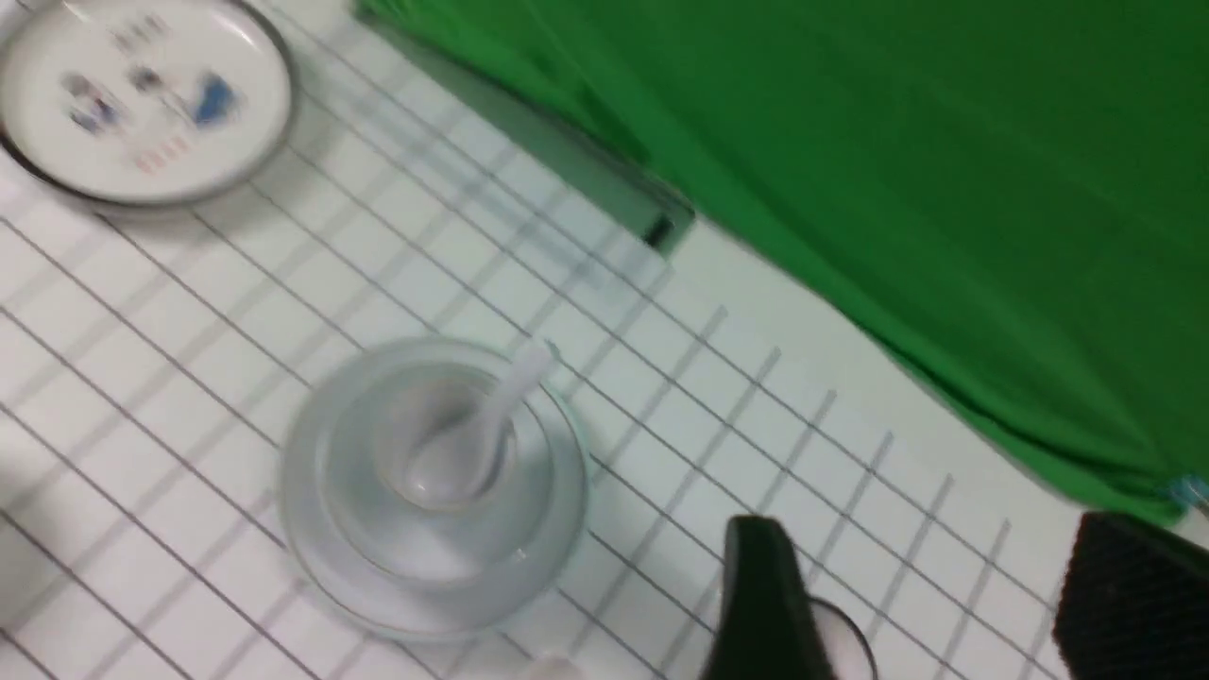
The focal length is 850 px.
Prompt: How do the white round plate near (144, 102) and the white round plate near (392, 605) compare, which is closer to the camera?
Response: The white round plate near (392, 605)

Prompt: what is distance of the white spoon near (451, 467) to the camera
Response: 50.2 centimeters

